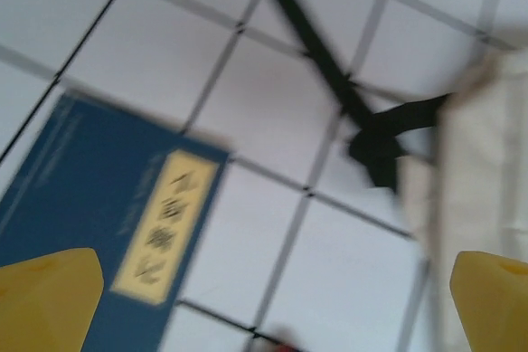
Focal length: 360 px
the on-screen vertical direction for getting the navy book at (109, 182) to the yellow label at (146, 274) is down
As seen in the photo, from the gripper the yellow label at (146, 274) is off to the left.
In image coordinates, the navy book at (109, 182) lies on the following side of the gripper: left.
